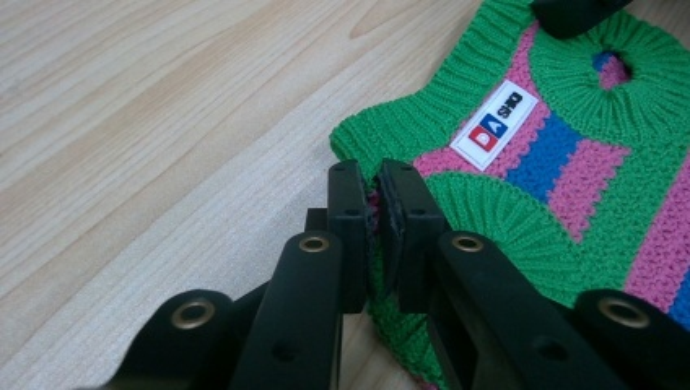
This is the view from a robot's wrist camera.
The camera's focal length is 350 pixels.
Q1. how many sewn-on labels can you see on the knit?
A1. There is one label visible.

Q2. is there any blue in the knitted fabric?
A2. Yes, there are blue stripes.

Q3. Between the spot at 386,174 and the white label at 493,124, what's the distance?
A3. Around 4.4 centimetres.

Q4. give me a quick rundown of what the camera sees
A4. A black two-finger gripper is closed on the edge of a knitted item lying on a light wood-grain surface. The knit is green with pink and blue stripes and has a small label sewn on. Another dark object pokes in at the top edge, over the knit.

Q5. camera to the white label at 493,124 distance pls
A5. Around 11.4 centimetres.

